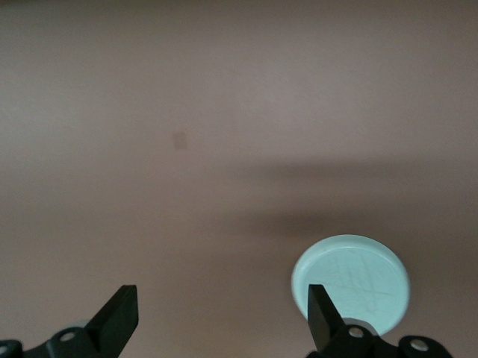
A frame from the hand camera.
Give me the fingertip distance to the green plate @ <352, 287>.
0.365 m
